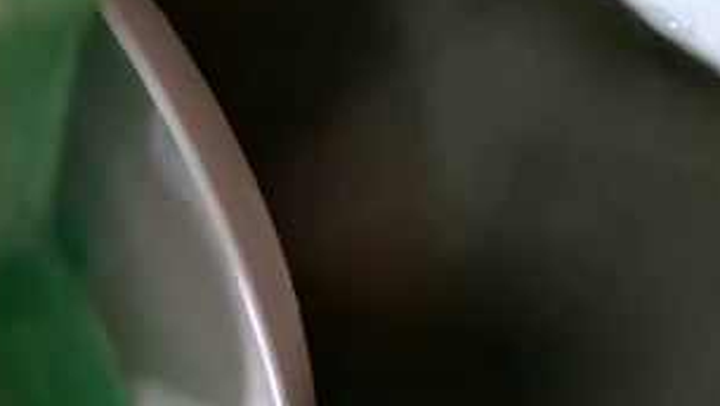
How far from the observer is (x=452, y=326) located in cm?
9.5

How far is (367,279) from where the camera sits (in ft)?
0.32

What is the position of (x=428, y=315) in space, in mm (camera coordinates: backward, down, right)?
(-96, 14, 8)

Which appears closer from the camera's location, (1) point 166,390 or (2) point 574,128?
(2) point 574,128

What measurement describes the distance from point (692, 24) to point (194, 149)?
0.06 metres

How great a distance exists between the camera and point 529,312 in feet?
0.30

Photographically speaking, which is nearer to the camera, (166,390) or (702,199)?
(702,199)

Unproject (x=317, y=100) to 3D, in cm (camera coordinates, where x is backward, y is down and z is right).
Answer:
(-9.4, -1.3, -0.5)

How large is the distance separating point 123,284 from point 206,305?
12 millimetres

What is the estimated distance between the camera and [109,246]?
3.86 inches

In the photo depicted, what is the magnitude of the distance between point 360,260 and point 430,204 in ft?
0.04

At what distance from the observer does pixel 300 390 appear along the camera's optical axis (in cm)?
9.2

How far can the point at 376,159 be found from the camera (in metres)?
0.09

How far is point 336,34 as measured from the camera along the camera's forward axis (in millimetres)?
91

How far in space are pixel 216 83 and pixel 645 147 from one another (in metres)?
0.05

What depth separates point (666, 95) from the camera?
7.9cm

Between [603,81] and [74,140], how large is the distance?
6.1cm

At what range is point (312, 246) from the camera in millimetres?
100

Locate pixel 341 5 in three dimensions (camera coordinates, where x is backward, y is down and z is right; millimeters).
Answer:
(-90, -23, -2)
